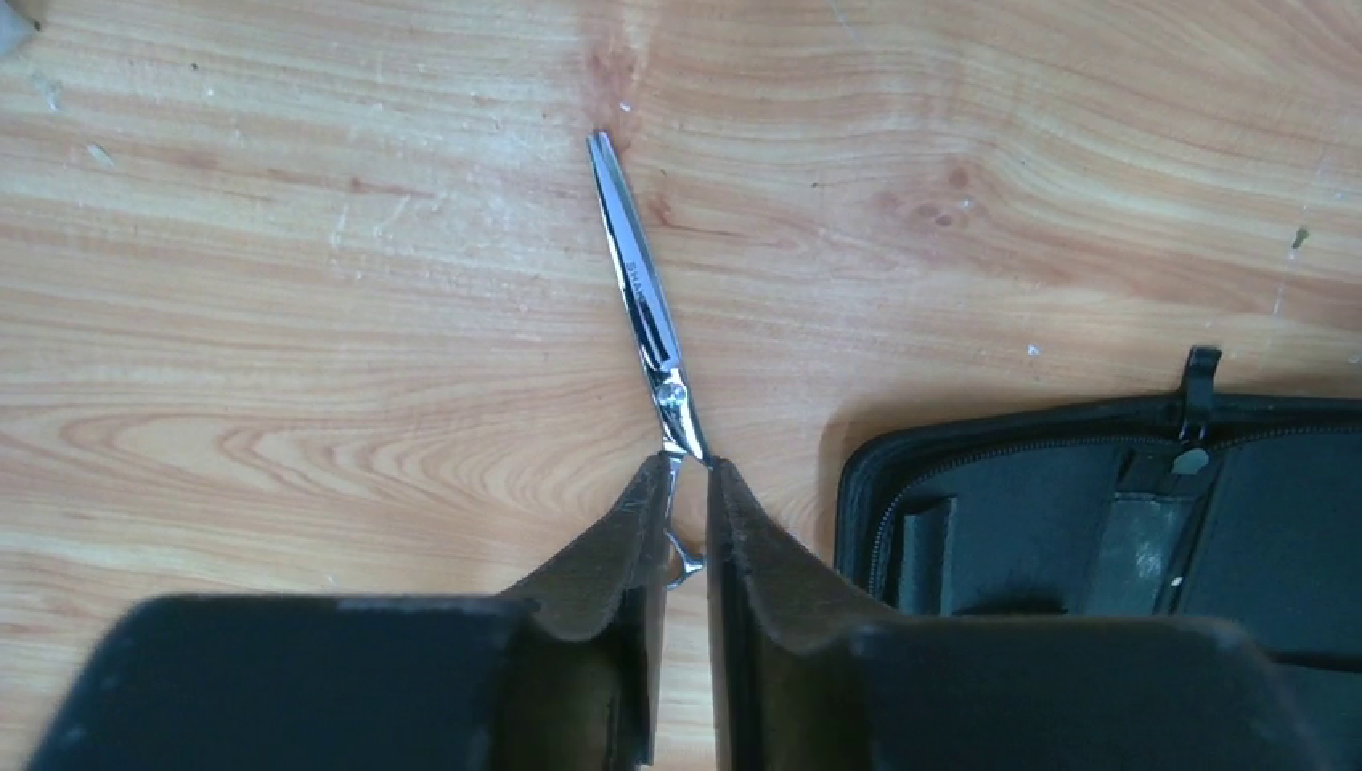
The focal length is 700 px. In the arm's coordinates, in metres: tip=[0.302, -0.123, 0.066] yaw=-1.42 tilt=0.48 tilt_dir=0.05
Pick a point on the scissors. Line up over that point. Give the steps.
Scissors: pixel (640, 289)
Where the gripper would land: (678, 375)
Offset right in the picture ≈ -0.010 m
Offset up in the picture ≈ 0.026 m
Picture right, in the arm's axes = (cos(yaw), sin(yaw)) = (cos(-1.42), sin(-1.42)) = (0.150, -0.989)
Picture up, in the arm's axes = (-sin(yaw), cos(yaw)) = (0.989, 0.150)
Move = offset right × picture right + offset up × picture up = -0.010 × (0.150, -0.989) + 0.026 × (0.989, 0.150) = (0.024, 0.014) m
Goal = tip + move = (0.302, -0.123) + (0.024, 0.014) = (0.326, -0.109) m
Length of the move = √(0.024² + 0.014²) = 0.028 m
Already lined up (within 0.02 m)? 0.028 ≥ 0.02, so no
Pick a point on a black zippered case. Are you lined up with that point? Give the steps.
Black zippered case: pixel (1147, 505)
Where the gripper would land: (678, 375)
Offset right in the picture ≈ 0.152 m
Offset up in the picture ≈ -0.045 m
Picture right, in the arm's axes = (cos(yaw), sin(yaw)) = (cos(-1.42), sin(-1.42)) = (0.150, -0.989)
Picture up, in the arm's axes = (-sin(yaw), cos(yaw)) = (0.989, 0.150)
Move = offset right × picture right + offset up × picture up = 0.152 × (0.150, -0.989) + (-0.045) × (0.989, 0.150) = (-0.022, -0.157) m
Goal = tip + move = (0.302, -0.123) + (-0.022, -0.157) = (0.280, -0.280) m
Length of the move = √((-0.022)² + (-0.157)²) = 0.159 m
Lined up (within 0.02 m)? 0.159 ≥ 0.02, so no
